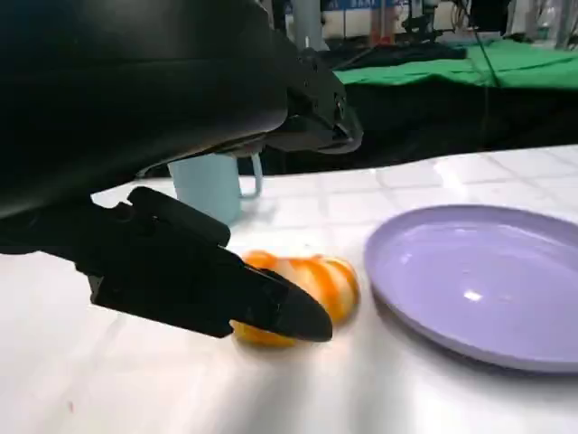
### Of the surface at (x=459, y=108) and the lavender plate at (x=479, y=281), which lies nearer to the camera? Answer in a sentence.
The surface at (x=459, y=108) and the lavender plate at (x=479, y=281) differ in depth, and the closer of them is the lavender plate at (x=479, y=281).

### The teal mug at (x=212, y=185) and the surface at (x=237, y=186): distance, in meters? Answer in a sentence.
In the real scene, the teal mug at (x=212, y=185) and the surface at (x=237, y=186) are separated by 0.039 meters, point to point.

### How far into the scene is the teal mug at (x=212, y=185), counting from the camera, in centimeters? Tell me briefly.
The depth of the teal mug at (x=212, y=185) is 36.7 centimeters.

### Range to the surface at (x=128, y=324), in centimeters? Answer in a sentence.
The surface at (x=128, y=324) has a depth from the camera of 27.3 centimeters.

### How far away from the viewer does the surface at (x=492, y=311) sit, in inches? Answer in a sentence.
In this image, the depth of the surface at (x=492, y=311) is roughly 9.8 inches.

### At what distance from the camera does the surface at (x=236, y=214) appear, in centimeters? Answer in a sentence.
In this image, the depth of the surface at (x=236, y=214) is roughly 40.5 centimeters.

